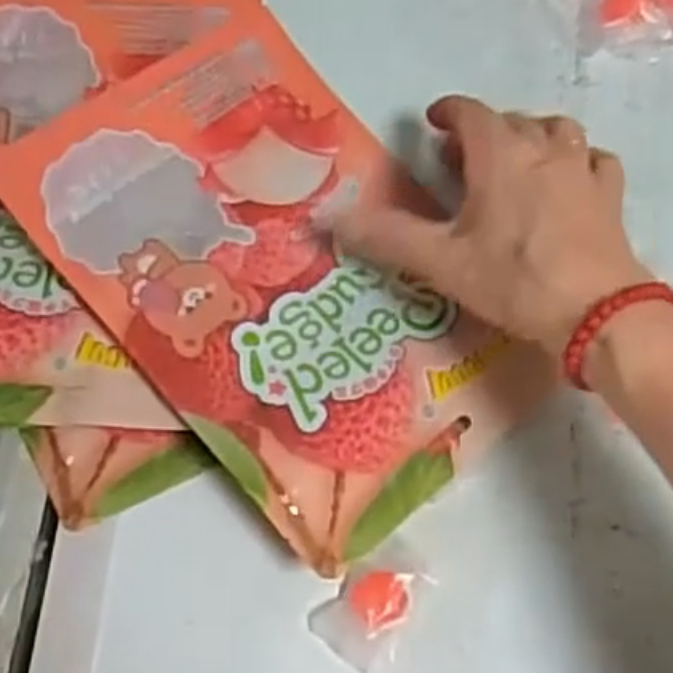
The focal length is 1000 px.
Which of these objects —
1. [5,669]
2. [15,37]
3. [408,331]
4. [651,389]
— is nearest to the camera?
[651,389]

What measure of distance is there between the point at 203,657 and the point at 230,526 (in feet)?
0.17

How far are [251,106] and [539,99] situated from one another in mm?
142

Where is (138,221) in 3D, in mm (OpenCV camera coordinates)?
(-84, -49, 416)

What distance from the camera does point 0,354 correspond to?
1.299 ft

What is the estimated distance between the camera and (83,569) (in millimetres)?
392

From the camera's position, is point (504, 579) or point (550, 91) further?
point (550, 91)

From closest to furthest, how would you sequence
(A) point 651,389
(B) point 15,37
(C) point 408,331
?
(A) point 651,389 < (C) point 408,331 < (B) point 15,37

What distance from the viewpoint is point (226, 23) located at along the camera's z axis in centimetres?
46.5

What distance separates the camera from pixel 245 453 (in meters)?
0.38

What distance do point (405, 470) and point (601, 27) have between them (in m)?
0.25

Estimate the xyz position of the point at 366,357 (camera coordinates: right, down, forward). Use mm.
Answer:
(12, 9, 409)

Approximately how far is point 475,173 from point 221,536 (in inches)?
6.83

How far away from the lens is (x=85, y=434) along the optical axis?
1.338ft

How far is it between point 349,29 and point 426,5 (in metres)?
0.04

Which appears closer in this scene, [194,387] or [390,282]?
[194,387]

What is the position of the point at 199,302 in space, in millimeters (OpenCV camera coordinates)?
(-56, -14, 404)

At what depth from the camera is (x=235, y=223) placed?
429 mm

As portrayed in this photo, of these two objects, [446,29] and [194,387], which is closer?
[194,387]

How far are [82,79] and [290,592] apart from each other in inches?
10.00

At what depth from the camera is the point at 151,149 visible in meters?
0.43

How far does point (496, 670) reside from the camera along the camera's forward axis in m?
0.39

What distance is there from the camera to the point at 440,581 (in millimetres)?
393
